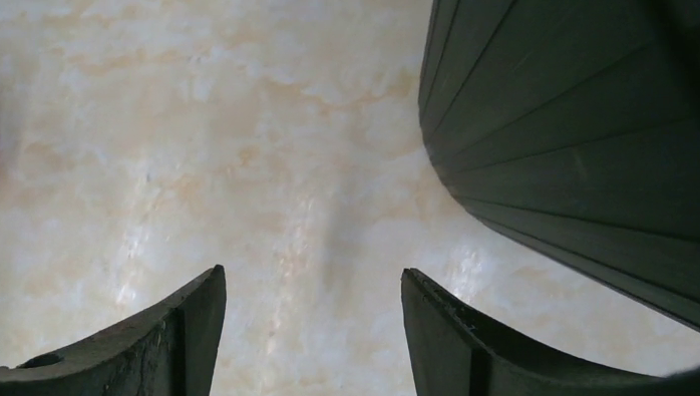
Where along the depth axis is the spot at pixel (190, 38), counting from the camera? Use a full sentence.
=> The estimated depth of the spot at pixel (190, 38) from the camera is 29.5cm.
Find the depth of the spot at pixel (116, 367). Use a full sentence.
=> The distance from the camera to the spot at pixel (116, 367) is 6.6cm.
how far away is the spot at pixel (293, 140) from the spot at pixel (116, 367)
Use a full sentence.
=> Between the spot at pixel (116, 367) and the spot at pixel (293, 140), the distance is 23.5cm.
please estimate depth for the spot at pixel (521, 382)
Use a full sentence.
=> The range from the camera to the spot at pixel (521, 382) is 6.2cm.
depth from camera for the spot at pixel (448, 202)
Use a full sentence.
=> The camera depth at the spot at pixel (448, 202) is 28.7cm.
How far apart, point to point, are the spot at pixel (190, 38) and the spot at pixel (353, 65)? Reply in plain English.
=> Straight-line distance, the spot at pixel (190, 38) to the spot at pixel (353, 65): 11.4cm.
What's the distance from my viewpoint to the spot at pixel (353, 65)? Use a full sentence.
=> The estimated depth of the spot at pixel (353, 65) from the camera is 29.0cm.
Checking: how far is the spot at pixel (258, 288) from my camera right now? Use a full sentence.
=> Looking through the camera, the spot at pixel (258, 288) is about 29.1cm away.
